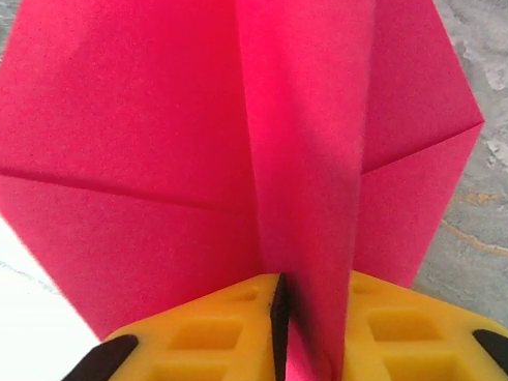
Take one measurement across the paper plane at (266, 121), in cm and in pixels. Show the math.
Real size: about 8.8 cm
Opposite edges: (11, 33), (453, 185)
Size in pixels = sqrt((453 - 11)^2 + (185 - 33)^2) = 467 px
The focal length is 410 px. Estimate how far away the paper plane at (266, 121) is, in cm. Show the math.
Depth = focal length * real size / size in pixels = 410 * 8.8 / 467 = 7.7 cm
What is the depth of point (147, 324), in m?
0.068
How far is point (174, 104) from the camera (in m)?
0.076
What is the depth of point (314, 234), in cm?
6.9
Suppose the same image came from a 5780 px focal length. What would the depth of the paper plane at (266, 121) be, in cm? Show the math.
Depth = focal length * real size / size in pixels = 5780 * 8.8 / 467 = 108.9 cm
